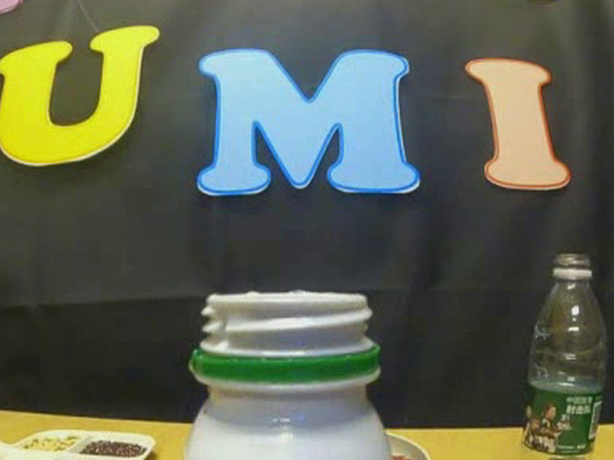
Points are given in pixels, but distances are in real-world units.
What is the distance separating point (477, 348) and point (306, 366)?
776 mm

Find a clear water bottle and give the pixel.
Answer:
[565,387]

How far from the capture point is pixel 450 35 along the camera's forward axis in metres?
0.907

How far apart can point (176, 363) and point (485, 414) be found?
51.9cm

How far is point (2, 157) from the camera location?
2.932 ft

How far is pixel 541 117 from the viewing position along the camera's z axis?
87.2cm

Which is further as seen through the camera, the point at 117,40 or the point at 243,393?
the point at 117,40

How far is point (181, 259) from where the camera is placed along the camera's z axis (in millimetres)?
828

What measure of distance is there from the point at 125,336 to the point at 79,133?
0.432 m

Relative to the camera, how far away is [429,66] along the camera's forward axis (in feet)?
2.927

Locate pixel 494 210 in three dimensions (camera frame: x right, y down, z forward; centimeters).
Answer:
(30.8, -5.2, 84.1)

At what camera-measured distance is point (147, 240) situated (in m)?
0.837

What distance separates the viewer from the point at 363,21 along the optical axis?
909mm

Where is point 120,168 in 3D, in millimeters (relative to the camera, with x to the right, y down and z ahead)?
(-312, -136, 865)

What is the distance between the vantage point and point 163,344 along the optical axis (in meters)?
0.804

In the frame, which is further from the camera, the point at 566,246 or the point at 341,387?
the point at 566,246

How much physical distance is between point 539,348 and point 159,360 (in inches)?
24.36
